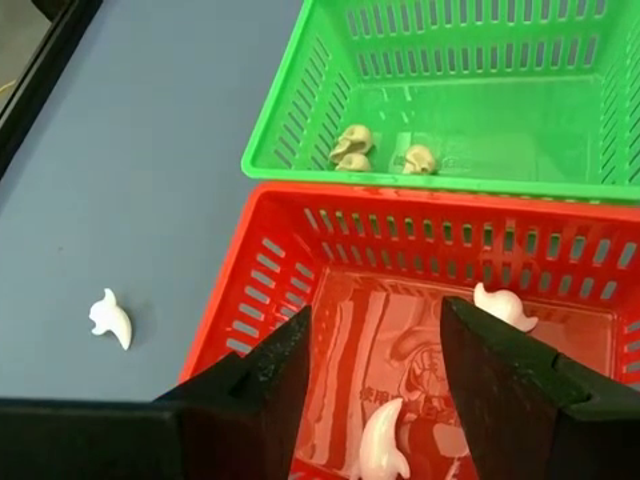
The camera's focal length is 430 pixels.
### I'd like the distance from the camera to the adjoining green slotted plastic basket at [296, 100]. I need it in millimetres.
about 206 millimeters

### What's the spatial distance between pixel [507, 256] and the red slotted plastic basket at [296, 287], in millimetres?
about 88 millimeters

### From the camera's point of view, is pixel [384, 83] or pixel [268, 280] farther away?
pixel [384, 83]

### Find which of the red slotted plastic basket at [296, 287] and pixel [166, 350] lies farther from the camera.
pixel [166, 350]

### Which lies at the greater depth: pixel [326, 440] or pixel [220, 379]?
pixel [326, 440]

